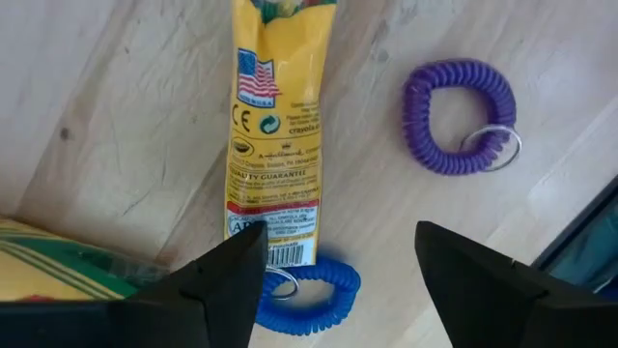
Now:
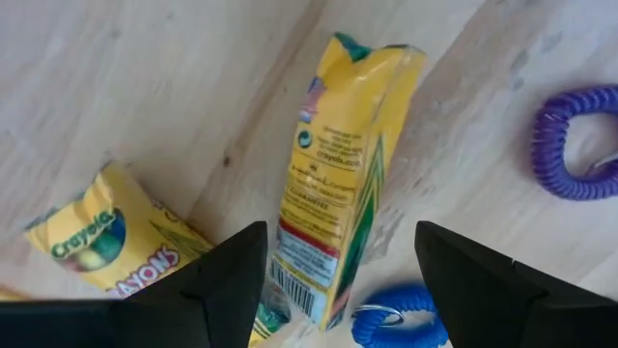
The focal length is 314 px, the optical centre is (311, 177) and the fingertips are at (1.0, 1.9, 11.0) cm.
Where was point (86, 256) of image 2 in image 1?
out of view
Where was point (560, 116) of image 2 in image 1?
[423, 88]
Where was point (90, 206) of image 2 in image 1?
out of view
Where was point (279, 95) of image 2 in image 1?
[120, 57]
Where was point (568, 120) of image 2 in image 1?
[430, 92]
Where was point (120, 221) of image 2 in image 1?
out of view
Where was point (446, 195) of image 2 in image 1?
[328, 172]
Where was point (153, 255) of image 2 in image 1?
out of view
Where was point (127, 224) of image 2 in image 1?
out of view
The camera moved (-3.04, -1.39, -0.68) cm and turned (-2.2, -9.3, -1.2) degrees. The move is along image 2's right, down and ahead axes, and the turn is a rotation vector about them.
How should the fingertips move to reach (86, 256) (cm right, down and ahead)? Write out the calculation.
Match in image 1: out of view, so can't triangulate
Estimated depth: about 10.2 cm
Right of the camera = (x - centre x) * depth / focal length = (86 - 311) * 10.2 / 314 = -7.3 cm
Down from the camera = (y - centre y) * depth / focal length = (256 - 177) * 10.2 / 314 = 2.6 cm
Offset = (right, down, depth) - fingertips = (-7.3, 2.6, 10.2) - (1.0, 1.9, 11.0) = (-8.3, 0.7, -0.8) cm
Between the fingers? no
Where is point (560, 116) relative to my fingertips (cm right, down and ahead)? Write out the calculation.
Match in image 1: (423, 88)
Lens distortion: small
Corrected for the turn = (423, 88) rotated by (2.2, 9.3, 1.2) degrees = (489, 70)
Disparity in x = 489 - 560 = -71 px
Pixels from centre = 489 - 311 = 178 px
Depth = (focal length * move right - pixels from centre * move ahead) / disparity = (314 * (-3.04) - 178 * (-0.68)) / (-71) = (-954.56 - (-121.04)) / (-71) = -833.52 / (-71) = 11.7 cm
Right of the camera = (x - centre x) * depth / focal length = (560 - 311) * 11.7 / 314 = 9.3 cm
Down from the camera = (y - centre y) * depth / focal length = (116 - 177) * 11.7 / 314 = -2.3 cm
Offset = (right, down, depth) - fingertips = (9.3, -2.3, 11.7) - (1.0, 1.9, 11.0) = (8.3, -4.2, 0.7) cm
Between the fingers? no
